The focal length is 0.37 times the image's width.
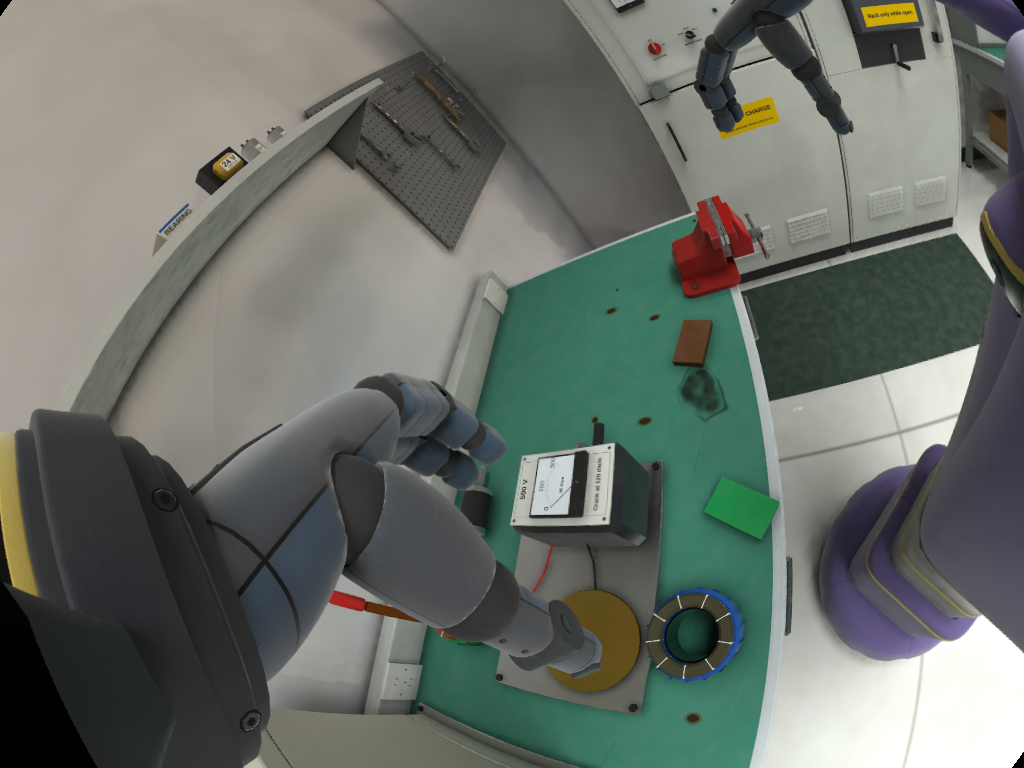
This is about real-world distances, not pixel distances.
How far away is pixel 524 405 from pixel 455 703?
667 millimetres

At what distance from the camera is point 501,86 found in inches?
55.58

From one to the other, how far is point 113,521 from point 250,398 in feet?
2.317

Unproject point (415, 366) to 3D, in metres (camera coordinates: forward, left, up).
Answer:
(0.919, 0.239, 0.043)

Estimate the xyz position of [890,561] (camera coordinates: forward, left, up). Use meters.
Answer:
(0.425, -0.757, -0.355)

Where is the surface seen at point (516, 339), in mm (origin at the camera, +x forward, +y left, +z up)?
(1032, -12, 121)

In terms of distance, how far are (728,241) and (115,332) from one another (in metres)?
0.936

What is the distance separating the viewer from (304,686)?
0.484 m

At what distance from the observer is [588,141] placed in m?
1.595

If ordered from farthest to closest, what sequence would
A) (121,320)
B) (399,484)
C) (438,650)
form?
(438,650) > (121,320) > (399,484)

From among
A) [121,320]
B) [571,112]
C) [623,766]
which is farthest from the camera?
[571,112]

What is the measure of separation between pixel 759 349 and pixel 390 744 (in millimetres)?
1691

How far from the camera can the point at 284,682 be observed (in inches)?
18.04

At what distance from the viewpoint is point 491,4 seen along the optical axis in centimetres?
105.4

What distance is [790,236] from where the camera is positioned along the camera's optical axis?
121.2cm

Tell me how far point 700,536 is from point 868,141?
1569mm

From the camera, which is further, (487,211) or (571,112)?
(571,112)

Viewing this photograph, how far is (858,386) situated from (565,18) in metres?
1.883

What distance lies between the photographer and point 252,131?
2.014ft

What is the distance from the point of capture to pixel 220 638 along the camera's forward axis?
2.7cm

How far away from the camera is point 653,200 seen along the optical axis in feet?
5.902

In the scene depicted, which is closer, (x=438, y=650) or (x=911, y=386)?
(x=438, y=650)

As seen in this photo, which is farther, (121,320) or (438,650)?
(438,650)
